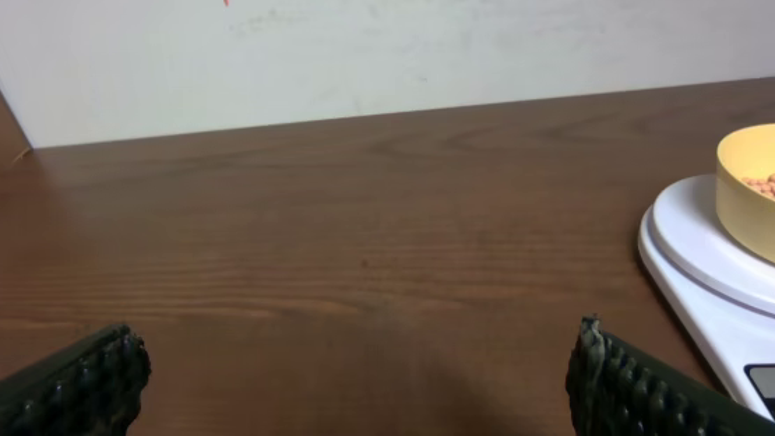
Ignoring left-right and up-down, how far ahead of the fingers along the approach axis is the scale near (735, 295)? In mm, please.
132
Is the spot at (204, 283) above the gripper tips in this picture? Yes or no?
Yes
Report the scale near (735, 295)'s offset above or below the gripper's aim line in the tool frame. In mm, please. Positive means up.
-89
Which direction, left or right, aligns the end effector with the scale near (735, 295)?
right
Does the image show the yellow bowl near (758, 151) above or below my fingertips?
Above
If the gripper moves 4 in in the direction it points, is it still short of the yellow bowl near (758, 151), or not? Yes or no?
Yes
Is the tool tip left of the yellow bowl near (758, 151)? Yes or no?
Yes
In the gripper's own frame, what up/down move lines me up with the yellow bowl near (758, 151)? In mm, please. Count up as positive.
-34
